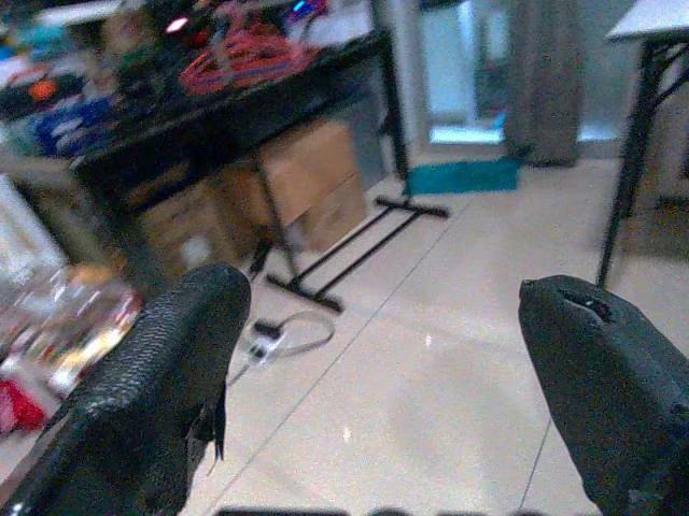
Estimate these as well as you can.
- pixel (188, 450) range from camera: 2.8 inches
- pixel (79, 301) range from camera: 41.7 inches
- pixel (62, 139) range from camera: 40.6 inches
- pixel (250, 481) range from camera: 37.2 inches
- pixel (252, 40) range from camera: 42.6 inches
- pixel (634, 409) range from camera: 2.6 inches
